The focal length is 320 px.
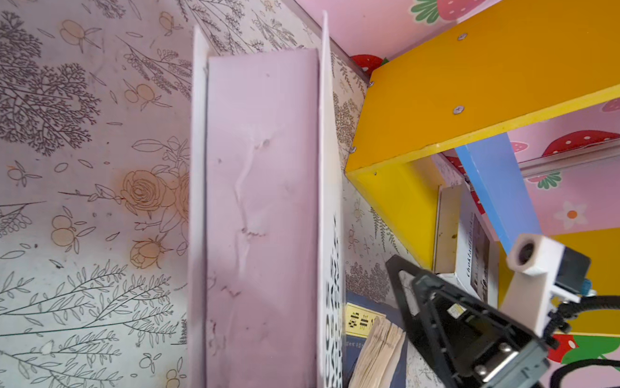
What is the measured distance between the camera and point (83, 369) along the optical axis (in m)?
0.173

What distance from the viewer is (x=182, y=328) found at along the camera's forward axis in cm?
21.5

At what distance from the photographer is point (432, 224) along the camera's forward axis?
0.553 meters

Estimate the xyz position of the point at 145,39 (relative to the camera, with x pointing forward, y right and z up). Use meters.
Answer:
(0.240, -0.116, 0.100)

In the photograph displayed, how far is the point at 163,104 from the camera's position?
23.8cm

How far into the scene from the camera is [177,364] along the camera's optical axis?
0.208 metres

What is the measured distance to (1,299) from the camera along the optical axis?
0.158 metres

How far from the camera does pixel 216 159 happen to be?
99mm

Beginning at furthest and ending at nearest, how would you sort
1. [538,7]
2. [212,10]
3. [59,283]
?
[538,7] > [212,10] > [59,283]

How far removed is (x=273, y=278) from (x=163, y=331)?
0.513 ft

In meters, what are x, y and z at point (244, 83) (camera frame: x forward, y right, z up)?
(0.103, -0.020, 0.031)

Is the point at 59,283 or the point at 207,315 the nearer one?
the point at 207,315

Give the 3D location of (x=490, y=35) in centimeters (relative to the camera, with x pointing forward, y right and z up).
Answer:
(37.0, 20.8, 16.7)

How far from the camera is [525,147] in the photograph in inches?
28.38

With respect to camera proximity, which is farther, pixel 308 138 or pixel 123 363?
pixel 123 363

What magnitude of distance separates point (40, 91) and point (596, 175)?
95.1 centimetres

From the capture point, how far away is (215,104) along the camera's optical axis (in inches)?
4.02

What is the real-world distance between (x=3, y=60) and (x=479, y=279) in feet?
2.211

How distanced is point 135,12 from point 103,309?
0.616 ft

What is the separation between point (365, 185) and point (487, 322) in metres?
0.231

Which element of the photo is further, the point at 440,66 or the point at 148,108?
the point at 440,66

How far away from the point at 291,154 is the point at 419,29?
44.0 centimetres

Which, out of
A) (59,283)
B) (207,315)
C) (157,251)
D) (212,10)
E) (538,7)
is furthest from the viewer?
(538,7)
